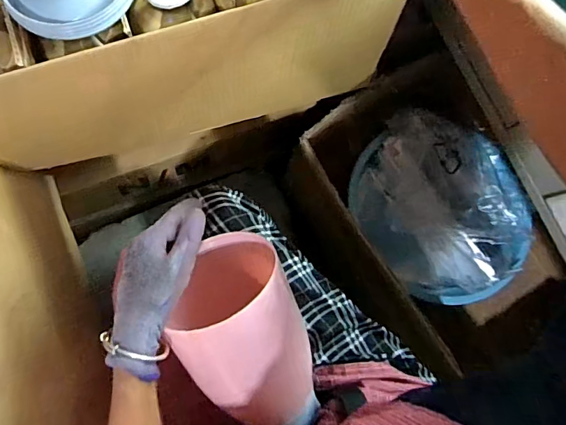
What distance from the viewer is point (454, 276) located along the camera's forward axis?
0.92m

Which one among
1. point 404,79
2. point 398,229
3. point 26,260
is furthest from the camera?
point 398,229

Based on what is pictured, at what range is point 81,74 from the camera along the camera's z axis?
454 millimetres

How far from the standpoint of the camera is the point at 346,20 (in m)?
0.53

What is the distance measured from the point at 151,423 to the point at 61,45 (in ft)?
1.30

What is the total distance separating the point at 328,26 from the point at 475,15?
0.19 m

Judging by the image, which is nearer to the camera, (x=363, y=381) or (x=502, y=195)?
(x=363, y=381)

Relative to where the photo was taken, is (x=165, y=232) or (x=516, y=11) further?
(x=165, y=232)

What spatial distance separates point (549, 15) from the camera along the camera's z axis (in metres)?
0.35

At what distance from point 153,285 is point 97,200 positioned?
58.0cm

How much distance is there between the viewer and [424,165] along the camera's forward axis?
0.87 metres

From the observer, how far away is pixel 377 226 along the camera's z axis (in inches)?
36.33

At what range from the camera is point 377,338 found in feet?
1.99

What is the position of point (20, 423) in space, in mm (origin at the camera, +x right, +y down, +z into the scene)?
(-263, 211, 432)

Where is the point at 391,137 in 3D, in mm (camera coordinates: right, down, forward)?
(203, -148, 881)

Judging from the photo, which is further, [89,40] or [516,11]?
[89,40]

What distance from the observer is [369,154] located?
0.92 m

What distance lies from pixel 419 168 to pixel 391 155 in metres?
0.06

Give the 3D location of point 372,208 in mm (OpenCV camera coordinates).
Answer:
(173, -11, 924)

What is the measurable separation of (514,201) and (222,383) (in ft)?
2.24

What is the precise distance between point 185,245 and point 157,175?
1.722 ft

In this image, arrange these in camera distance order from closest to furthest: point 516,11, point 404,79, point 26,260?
1. point 516,11
2. point 26,260
3. point 404,79

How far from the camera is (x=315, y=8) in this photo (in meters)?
0.50
